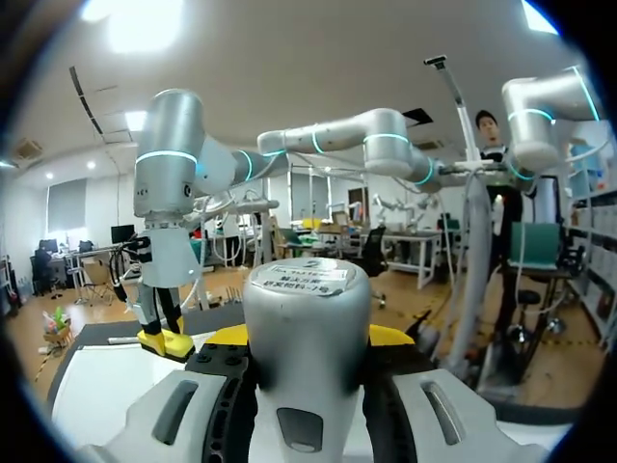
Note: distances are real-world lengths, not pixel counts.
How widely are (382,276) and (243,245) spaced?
275.2 centimetres

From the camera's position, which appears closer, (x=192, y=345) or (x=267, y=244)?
(x=192, y=345)

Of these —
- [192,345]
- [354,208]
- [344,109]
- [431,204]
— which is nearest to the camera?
[192,345]

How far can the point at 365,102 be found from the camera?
2.312 m

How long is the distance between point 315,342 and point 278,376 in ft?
0.080

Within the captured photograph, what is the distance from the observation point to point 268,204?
1.915 m

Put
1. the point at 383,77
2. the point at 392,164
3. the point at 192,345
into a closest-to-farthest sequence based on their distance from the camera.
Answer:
the point at 192,345 → the point at 392,164 → the point at 383,77

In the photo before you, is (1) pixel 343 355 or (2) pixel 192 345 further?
(2) pixel 192 345

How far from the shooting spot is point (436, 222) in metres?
3.406

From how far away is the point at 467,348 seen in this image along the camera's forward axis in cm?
67.5

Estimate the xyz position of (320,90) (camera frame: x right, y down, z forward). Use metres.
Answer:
(0.087, -1.862, 2.063)

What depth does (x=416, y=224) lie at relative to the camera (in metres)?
2.908

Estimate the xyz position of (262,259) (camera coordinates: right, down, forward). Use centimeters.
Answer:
(-55.6, 23.0, 218.4)

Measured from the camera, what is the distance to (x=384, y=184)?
4.672 meters

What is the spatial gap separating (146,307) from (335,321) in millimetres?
287

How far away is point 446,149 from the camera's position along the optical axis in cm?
359.9

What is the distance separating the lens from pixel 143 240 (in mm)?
190

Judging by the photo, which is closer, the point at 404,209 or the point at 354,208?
the point at 404,209

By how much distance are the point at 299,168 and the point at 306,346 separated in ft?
17.489

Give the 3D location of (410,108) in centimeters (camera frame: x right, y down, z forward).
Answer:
(141.3, -190.9, 229.5)

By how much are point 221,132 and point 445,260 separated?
4.801 meters

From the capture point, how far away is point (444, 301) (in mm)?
2008
